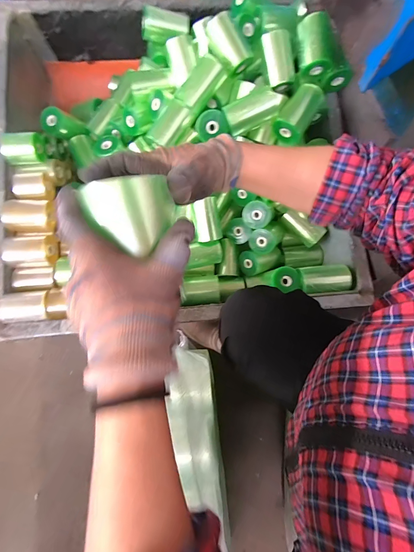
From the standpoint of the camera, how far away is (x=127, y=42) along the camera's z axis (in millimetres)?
738

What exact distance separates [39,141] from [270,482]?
3.300 ft

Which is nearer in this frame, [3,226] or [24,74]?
[3,226]

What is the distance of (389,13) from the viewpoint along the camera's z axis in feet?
1.53

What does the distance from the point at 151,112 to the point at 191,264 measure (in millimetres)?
390

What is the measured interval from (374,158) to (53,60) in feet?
3.08

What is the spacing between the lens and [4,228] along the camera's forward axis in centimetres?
56.9

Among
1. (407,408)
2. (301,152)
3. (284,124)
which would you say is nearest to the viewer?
(407,408)

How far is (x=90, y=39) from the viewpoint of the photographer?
2.367 ft

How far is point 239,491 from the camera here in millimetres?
698

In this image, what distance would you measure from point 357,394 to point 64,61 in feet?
3.48

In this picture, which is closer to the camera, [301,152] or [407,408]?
[407,408]

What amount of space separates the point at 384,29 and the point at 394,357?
60.4cm

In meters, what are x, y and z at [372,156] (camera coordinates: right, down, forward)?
(0.179, -0.131, 0.292)

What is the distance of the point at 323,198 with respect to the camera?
1.018 feet

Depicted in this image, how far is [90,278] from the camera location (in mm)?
170

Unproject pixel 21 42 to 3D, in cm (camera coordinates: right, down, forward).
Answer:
(-50.7, -64.0, 69.8)

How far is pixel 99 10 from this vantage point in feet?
2.13

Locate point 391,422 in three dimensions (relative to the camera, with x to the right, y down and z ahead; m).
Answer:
(0.122, 0.096, 0.187)

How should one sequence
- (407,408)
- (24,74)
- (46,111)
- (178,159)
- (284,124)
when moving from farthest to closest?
1. (24,74)
2. (46,111)
3. (284,124)
4. (178,159)
5. (407,408)

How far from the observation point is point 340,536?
0.17 meters

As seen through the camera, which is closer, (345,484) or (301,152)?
(345,484)

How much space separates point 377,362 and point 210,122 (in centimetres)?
55.8
